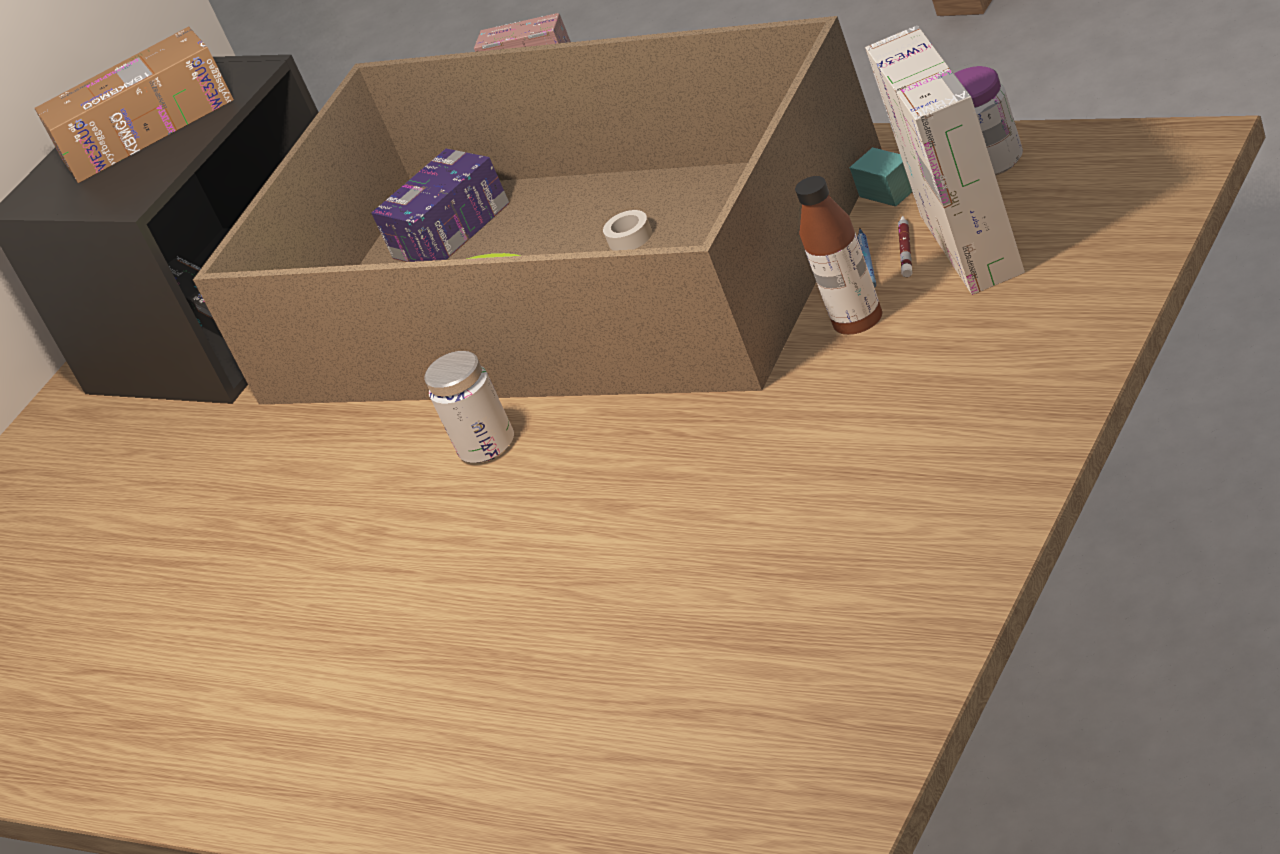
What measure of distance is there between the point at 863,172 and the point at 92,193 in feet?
2.676

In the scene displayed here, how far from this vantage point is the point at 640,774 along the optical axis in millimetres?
2268

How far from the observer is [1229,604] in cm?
309.8

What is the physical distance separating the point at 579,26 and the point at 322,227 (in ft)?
5.953

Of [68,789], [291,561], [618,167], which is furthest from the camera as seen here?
[618,167]

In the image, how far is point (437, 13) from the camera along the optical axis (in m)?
4.977

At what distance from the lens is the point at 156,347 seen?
293.6 cm

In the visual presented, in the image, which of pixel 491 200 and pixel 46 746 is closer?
pixel 46 746

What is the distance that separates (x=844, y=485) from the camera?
247.9 centimetres

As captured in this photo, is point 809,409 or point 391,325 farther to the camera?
point 391,325

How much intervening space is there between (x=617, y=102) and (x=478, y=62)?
16.5cm

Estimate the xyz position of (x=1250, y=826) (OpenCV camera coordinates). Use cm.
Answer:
(63.5, 41.6, 283.1)

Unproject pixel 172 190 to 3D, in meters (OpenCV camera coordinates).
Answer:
(-0.489, -0.247, 2.846)

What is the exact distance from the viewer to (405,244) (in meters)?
3.022

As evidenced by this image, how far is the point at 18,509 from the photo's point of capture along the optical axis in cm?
291.8

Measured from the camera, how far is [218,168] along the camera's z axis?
3.165m

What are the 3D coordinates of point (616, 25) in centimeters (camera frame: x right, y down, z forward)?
(-4.1, -69.4, 470.6)

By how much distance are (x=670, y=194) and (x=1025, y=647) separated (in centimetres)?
68.1

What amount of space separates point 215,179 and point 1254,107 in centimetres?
153.7

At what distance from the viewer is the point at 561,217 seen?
3.012 meters

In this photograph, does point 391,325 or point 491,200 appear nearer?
point 391,325

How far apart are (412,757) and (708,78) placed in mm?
892

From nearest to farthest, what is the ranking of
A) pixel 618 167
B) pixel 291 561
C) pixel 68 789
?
pixel 68 789, pixel 291 561, pixel 618 167
